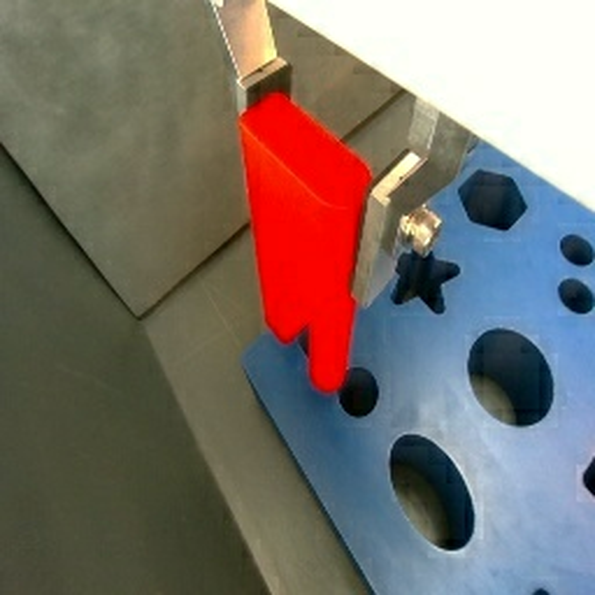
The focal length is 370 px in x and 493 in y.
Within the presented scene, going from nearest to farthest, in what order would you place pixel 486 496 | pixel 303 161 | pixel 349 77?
pixel 303 161 < pixel 486 496 < pixel 349 77

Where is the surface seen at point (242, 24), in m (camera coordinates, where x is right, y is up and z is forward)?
(-0.017, 0.073, 0.128)

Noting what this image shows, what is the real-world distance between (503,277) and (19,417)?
253 mm

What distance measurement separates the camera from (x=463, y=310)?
0.215m

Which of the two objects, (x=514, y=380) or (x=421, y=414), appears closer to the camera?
(x=421, y=414)

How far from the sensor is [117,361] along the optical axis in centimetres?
23.3

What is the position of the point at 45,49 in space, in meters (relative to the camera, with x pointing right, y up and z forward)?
(-0.175, 0.134, 0.257)

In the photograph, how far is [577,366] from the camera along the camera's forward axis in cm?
19.3

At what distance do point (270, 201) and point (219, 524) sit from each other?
0.156 metres

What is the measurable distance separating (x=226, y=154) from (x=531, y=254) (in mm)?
233

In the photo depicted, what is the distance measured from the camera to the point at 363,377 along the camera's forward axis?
21.6 cm

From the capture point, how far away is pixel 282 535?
224mm

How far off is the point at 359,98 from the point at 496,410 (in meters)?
0.242

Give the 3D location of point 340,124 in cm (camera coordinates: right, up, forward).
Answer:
(4.8, 12.6, 34.8)

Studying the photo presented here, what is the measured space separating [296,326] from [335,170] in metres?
0.077

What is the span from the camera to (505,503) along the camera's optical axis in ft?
0.564

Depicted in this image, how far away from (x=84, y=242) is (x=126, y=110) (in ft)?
0.273

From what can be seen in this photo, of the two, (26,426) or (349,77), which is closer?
(26,426)

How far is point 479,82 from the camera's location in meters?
0.067

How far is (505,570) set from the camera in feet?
0.530

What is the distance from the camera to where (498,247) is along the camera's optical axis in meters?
0.229

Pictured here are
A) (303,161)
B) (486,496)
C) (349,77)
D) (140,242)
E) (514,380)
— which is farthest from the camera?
(349,77)

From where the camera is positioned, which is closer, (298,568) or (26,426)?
(26,426)
